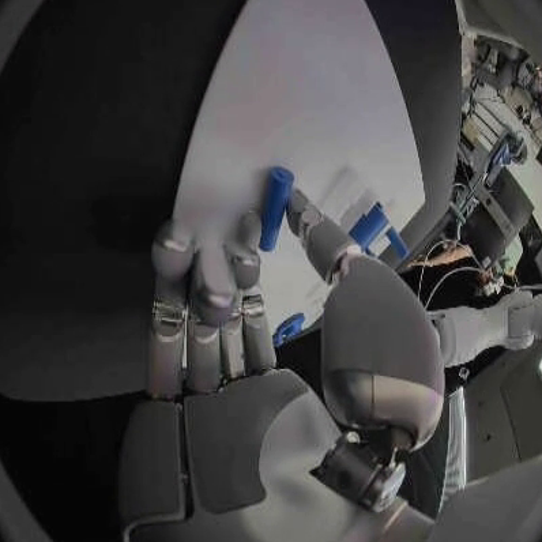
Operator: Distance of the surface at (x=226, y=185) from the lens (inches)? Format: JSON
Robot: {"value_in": 4.0}
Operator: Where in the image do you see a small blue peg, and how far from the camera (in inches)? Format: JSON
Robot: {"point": [277, 207], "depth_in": 4.6}
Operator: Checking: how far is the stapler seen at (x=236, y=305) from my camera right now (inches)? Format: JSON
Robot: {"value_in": null}
